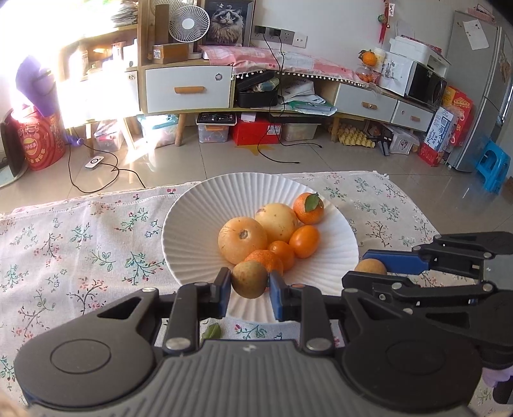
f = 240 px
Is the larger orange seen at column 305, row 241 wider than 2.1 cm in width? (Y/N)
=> Y.
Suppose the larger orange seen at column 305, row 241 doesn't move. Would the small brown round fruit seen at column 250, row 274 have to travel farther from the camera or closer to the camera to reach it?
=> Farther.
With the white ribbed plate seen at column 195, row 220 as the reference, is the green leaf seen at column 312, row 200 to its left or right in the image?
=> Right.
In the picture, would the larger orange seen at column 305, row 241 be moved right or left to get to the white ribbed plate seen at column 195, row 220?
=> Left.
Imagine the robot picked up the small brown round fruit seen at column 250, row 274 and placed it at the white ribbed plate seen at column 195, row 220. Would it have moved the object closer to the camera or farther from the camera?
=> Farther.
